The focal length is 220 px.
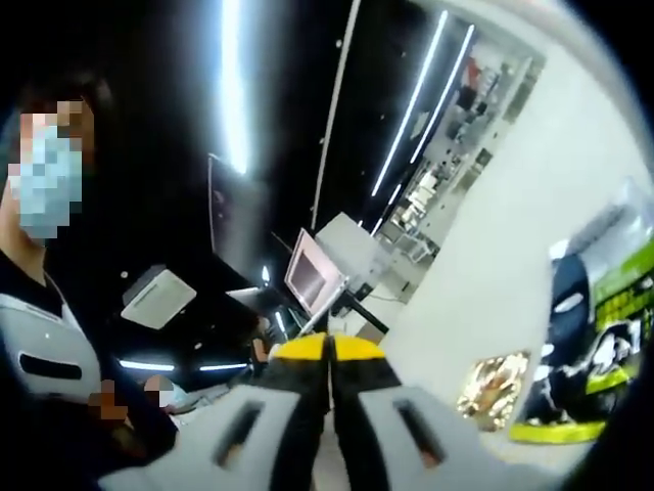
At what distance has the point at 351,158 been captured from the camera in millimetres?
3910

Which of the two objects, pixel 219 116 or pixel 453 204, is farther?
pixel 453 204

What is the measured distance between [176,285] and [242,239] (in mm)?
2183

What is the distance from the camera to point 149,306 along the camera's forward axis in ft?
6.736

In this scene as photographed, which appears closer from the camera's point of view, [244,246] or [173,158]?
[244,246]

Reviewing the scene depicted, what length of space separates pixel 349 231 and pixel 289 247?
4.086 m

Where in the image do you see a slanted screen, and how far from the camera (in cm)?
[307, 271], 82.9 cm

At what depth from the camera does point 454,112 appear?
360.1 centimetres

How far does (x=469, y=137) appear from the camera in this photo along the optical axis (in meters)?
3.586

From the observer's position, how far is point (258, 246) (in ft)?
2.942

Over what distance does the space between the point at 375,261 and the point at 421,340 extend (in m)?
4.332

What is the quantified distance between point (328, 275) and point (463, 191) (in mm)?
2456

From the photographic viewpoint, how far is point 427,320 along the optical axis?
1.120ft

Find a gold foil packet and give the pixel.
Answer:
[496,384]

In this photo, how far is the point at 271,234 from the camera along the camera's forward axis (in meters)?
0.871

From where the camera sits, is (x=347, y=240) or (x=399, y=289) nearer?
(x=399, y=289)

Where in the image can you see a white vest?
[41,358]

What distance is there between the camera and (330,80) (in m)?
2.196

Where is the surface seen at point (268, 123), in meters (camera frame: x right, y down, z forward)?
(-0.678, -1.400, 2.176)

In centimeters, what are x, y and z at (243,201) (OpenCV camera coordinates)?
(-31.1, -15.8, 75.9)
